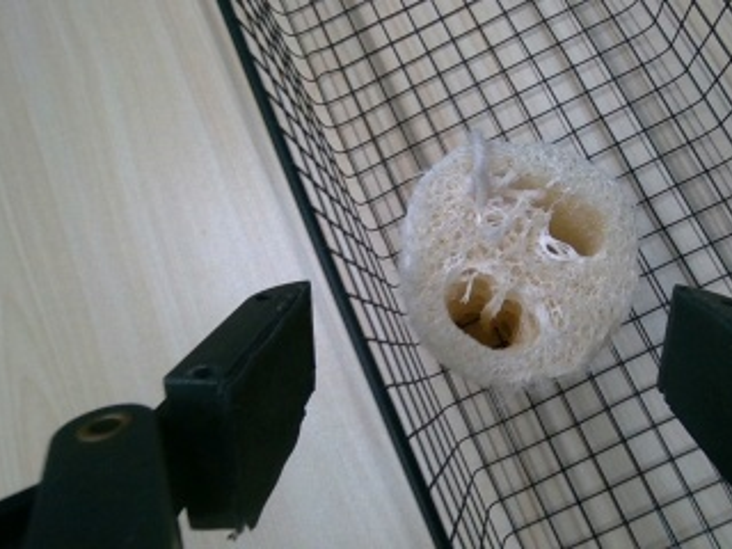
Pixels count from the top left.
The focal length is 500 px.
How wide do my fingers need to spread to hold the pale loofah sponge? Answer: 0.057m.
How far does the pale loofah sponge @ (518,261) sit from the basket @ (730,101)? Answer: 0.123m.
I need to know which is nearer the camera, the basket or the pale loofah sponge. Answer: The pale loofah sponge.
